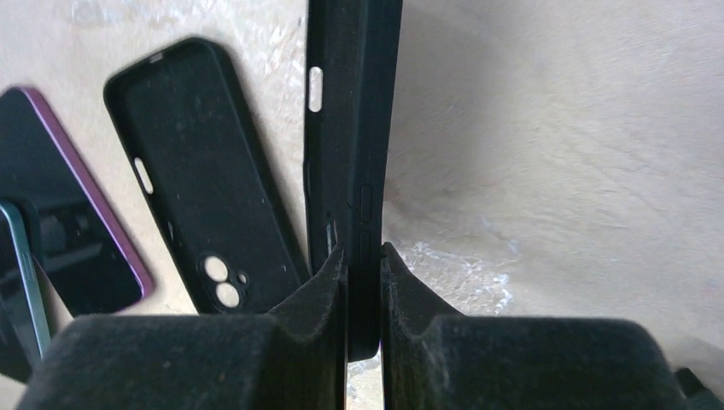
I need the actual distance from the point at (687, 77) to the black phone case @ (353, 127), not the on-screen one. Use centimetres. Roughly 13.8 centimetres
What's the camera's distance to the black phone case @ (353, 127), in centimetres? Roughly 10.8 centimetres
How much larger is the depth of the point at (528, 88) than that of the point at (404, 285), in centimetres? Roughly 6.1 centimetres
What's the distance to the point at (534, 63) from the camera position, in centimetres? Roughly 15.5 centimetres
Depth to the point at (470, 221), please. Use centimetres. Roughly 17.9 centimetres
